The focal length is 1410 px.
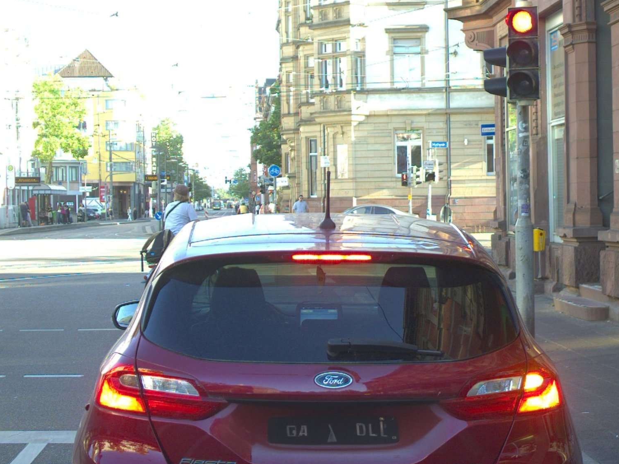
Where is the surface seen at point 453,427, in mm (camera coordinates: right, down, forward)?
(434, 586, 4256)

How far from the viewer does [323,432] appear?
164 inches

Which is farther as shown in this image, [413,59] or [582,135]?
[413,59]

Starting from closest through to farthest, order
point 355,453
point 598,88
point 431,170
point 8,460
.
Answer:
point 355,453, point 8,460, point 598,88, point 431,170

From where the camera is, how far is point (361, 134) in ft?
206

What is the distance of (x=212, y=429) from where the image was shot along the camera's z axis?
432cm

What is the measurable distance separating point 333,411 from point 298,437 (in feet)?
0.45

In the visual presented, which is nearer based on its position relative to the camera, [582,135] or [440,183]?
[582,135]

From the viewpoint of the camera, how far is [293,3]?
79051 millimetres

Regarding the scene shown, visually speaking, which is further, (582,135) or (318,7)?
(318,7)

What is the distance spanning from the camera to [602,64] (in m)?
17.3

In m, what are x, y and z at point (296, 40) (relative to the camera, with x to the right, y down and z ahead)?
(-0.69, -10.56, 78.14)

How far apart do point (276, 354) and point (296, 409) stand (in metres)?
0.19

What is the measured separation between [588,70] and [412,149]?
51.1 metres

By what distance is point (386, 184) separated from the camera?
62794 millimetres

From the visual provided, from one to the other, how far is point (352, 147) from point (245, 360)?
5927 centimetres

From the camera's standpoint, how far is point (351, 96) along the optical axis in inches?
2472

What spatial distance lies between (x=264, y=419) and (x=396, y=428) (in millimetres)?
401

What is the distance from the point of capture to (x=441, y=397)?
13.9 feet

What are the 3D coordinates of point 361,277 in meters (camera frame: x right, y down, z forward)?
(0.17, 0.14, 4.55)

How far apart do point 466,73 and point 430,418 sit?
193 feet

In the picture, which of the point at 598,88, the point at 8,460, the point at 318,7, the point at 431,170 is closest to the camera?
the point at 8,460

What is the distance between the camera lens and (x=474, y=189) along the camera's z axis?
6237cm
